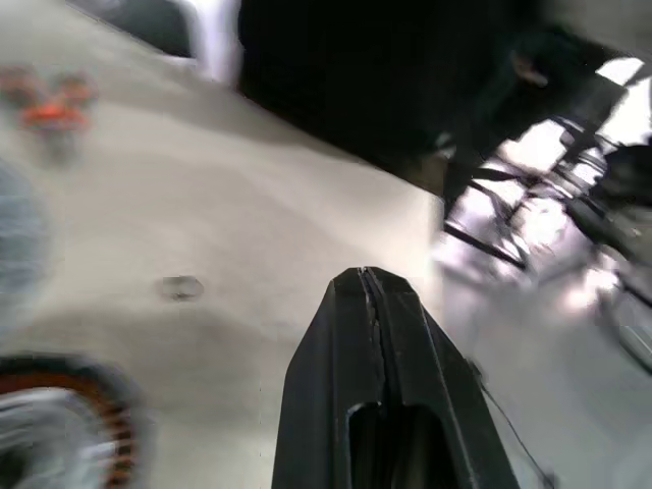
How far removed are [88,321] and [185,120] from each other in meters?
0.265

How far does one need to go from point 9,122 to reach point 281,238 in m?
0.218

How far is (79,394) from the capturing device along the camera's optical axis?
0.166m

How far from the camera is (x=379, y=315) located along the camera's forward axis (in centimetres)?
7.5

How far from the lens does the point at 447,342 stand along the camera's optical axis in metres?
0.071

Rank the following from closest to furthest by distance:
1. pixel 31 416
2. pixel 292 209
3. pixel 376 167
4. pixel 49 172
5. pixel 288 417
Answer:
1. pixel 288 417
2. pixel 31 416
3. pixel 49 172
4. pixel 292 209
5. pixel 376 167

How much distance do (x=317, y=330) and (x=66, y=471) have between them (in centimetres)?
13.2

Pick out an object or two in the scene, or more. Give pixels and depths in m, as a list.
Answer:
- housing (61, 433): 0.149 m

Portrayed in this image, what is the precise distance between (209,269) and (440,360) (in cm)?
22.4

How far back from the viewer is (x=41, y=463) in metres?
0.141

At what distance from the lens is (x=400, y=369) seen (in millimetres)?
63

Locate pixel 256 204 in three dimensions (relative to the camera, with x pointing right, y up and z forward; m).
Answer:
(-0.061, 0.037, 0.349)

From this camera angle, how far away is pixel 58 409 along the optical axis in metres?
0.155

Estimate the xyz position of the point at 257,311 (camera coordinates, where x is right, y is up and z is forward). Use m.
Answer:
(-0.045, -0.042, 0.258)

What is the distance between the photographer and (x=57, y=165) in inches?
11.02

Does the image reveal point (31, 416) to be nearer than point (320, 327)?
No

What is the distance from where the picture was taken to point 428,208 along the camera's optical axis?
0.497 meters

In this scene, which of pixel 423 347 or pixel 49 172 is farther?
pixel 49 172
